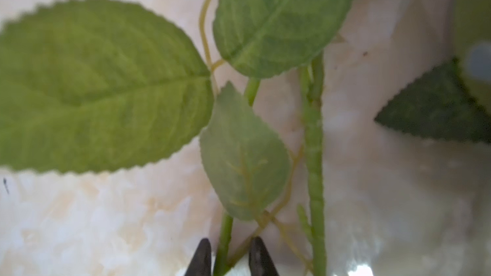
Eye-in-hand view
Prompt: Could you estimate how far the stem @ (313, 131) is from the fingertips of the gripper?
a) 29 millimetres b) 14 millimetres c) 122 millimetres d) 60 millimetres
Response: d

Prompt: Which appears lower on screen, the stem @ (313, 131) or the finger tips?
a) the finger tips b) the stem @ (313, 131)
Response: a

